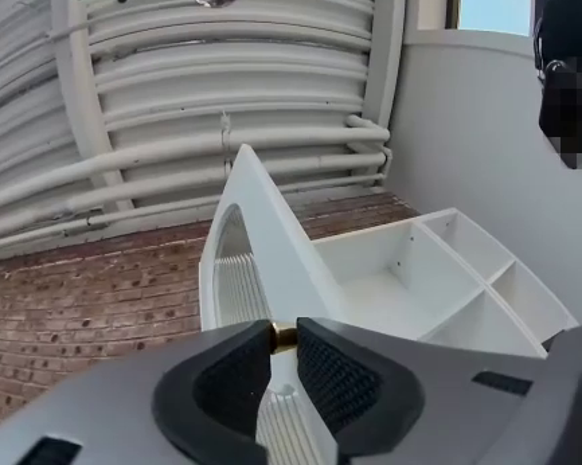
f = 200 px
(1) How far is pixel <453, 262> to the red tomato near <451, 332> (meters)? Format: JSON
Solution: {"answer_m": null}
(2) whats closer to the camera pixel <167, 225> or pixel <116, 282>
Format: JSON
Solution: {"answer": "pixel <116, 282>"}
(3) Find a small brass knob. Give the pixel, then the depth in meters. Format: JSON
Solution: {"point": [278, 335], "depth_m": 0.106}
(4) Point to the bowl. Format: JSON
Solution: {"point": null}
